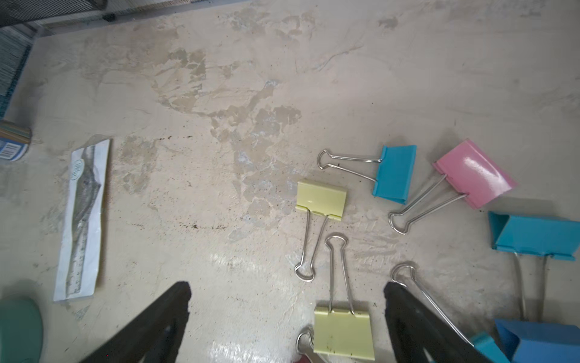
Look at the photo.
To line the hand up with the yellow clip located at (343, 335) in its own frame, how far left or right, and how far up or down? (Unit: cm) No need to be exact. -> Right: 5 centimetres, down: 11 centimetres.
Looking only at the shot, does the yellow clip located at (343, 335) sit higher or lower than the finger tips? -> Lower.
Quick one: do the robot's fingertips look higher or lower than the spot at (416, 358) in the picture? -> Higher.
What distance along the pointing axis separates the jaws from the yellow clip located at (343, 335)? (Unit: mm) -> 43 millimetres.
